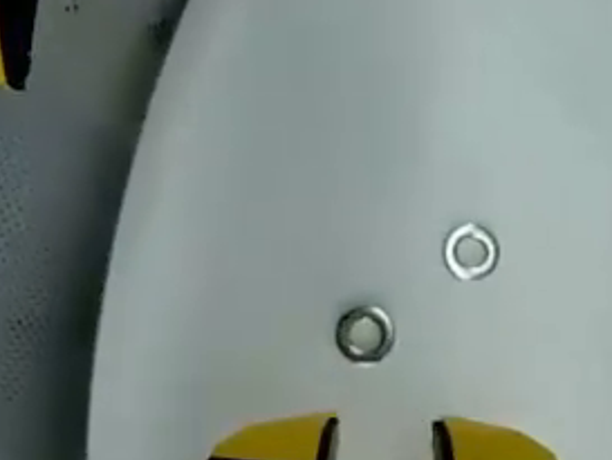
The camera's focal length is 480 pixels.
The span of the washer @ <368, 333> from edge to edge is 1.8 cm.
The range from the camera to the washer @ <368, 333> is 15.2 cm.
